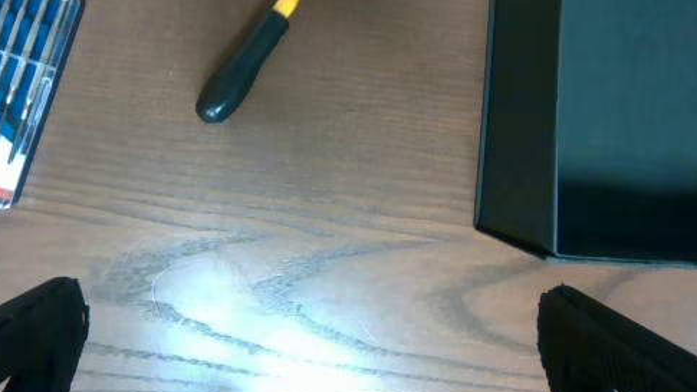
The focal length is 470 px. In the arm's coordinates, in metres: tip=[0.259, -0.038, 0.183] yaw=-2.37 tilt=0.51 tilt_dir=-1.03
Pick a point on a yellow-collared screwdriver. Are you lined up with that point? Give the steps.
Yellow-collared screwdriver: pixel (227, 86)
Where the gripper would land: (273, 208)
Error right in the picture ≈ -0.029 m
Error up in the picture ≈ 0.071 m
Picture right, in the arm's axes = (cos(yaw), sin(yaw)) = (cos(-2.37), sin(-2.37)) = (-0.717, -0.697)
Picture up, in the arm's axes = (-sin(yaw), cos(yaw)) = (0.697, -0.717)
Move = error right · picture right + error up · picture up = -0.029 · (-0.717, -0.697) + 0.071 · (0.697, -0.717) = (0.070, -0.031) m
New position = tip + move = (0.259, -0.038) + (0.070, -0.031) = (0.329, -0.069) m
Distance to move = √(0.070² + (-0.031)²) = 0.077 m
Lined up (within 0.02 m)? 0.077 ≥ 0.02, so no
